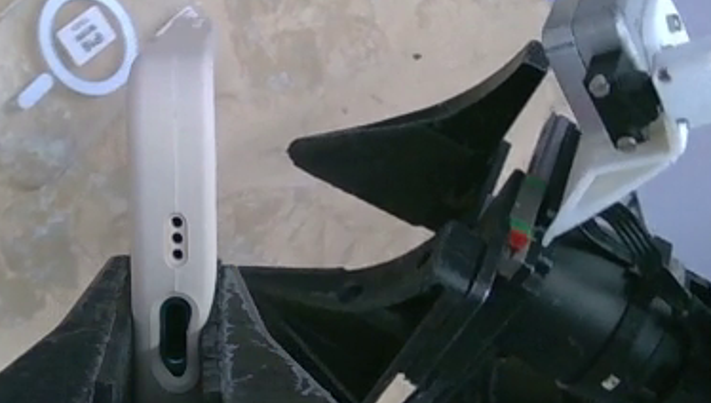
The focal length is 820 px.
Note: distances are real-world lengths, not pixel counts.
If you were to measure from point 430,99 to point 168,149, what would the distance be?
1.717 ft

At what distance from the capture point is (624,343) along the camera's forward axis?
284mm

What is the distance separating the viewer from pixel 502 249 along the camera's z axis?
0.812ft

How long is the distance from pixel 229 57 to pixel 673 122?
0.286 m

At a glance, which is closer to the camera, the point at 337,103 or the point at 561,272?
the point at 561,272

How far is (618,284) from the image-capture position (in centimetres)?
28.7

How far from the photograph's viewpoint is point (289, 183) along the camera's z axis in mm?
500

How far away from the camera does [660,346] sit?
28.5 centimetres

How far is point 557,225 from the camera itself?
0.867 feet

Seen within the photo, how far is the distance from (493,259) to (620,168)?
4.7cm

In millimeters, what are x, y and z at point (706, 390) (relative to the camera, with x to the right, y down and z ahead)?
(108, 59, 282)

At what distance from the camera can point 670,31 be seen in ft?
0.815

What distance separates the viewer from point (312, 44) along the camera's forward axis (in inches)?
20.76

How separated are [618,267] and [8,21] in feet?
0.918

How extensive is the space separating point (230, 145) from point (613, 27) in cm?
27.0

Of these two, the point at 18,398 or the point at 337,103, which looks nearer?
the point at 18,398

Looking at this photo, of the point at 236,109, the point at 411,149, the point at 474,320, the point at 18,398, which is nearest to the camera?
the point at 18,398

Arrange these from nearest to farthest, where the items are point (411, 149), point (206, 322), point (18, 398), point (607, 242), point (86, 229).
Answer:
point (18, 398) < point (206, 322) < point (607, 242) < point (411, 149) < point (86, 229)

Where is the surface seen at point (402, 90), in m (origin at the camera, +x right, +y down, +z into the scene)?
(0.031, -0.080, 0.593)

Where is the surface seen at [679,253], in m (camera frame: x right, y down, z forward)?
(0.304, 0.048, 0.845)

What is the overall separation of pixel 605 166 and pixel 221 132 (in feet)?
0.886

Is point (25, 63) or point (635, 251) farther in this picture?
point (25, 63)

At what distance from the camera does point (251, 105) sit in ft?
1.578
